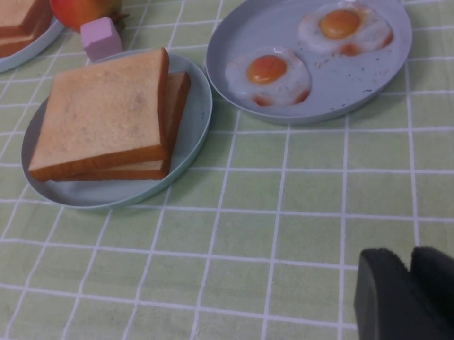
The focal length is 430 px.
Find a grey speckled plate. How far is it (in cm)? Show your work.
Pixel: (349, 78)
Edge pixels: (205, 62), (404, 62)
Size in the image = 404 - 205 = 199 px
True size ≈ 17.9 cm
Distance = focal length × true size / size in the image = 430 × 17.9 / 199 = 38.7 cm
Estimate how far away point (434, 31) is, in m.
0.39
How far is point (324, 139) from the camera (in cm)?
35.7
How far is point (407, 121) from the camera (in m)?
0.35
